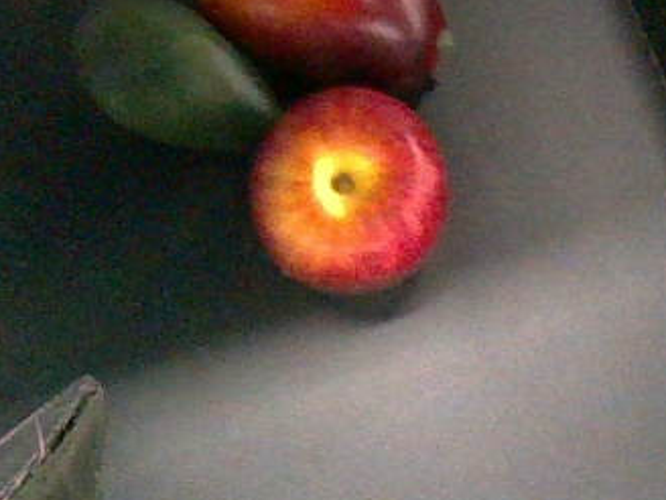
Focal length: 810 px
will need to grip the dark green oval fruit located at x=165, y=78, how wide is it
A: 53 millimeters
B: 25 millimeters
A
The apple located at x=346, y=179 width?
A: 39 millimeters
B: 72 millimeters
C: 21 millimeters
B
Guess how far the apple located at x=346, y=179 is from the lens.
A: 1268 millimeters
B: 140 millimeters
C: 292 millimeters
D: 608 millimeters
C
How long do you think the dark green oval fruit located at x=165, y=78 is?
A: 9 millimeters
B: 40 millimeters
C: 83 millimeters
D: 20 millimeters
C
